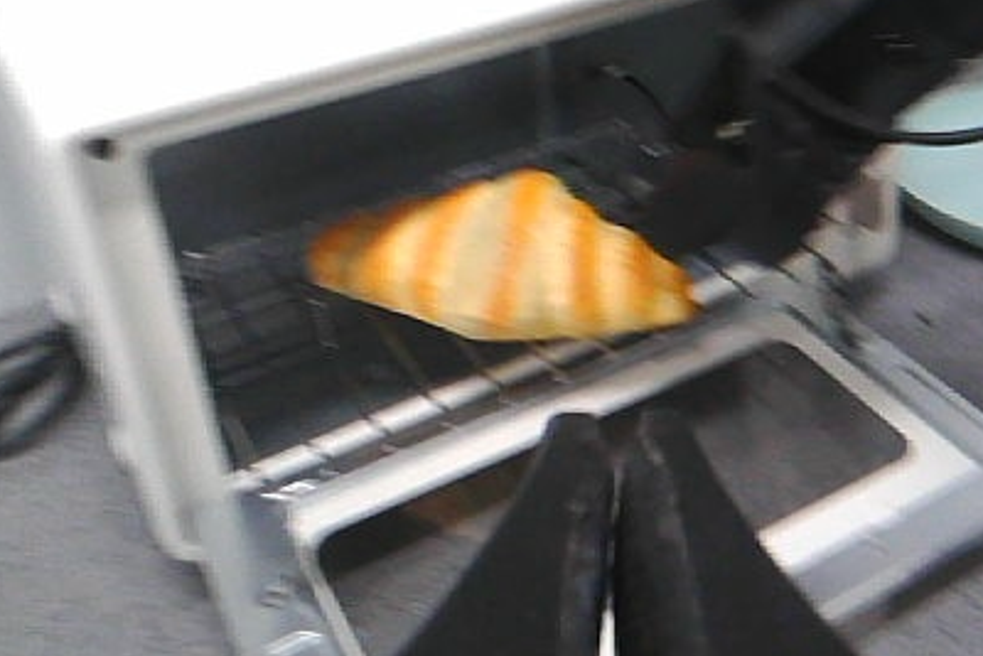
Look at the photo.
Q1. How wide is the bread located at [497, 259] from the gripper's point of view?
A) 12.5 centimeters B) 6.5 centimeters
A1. B

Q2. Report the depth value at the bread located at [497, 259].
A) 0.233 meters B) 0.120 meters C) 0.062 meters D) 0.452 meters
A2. D

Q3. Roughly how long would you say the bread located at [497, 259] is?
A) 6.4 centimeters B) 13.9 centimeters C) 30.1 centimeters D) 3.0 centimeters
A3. B

